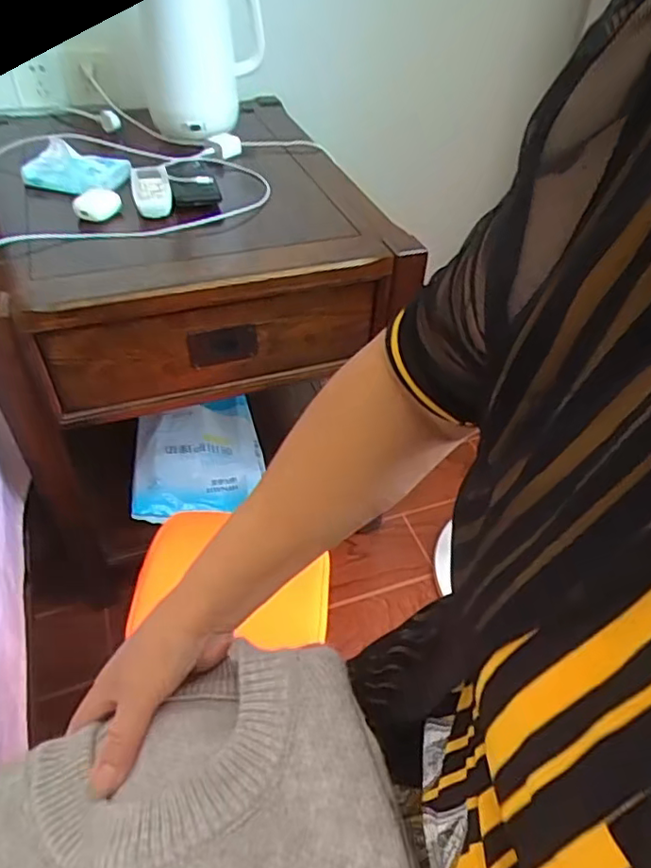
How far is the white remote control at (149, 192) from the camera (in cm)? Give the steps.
Edges: (152, 166), (152, 220)
Real span across the line of sight: about 7.7 cm
Apparent span = 220 - 166 = 54 px
Focal length: about 590 px
Depth = focal length * real span / apparent span = 590 * 7.7 / 54 = 84.1 cm
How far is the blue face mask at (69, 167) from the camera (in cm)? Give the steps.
Edges: (29, 160), (128, 181)
Real span across the line of sight: about 14.9 cm
Apparent span = sqrt((128 - 29)^2 + (181 - 160)^2) = 101 px
Depth = focal length * real span / apparent span = 590 * 14.9 / 101 = 87.0 cm
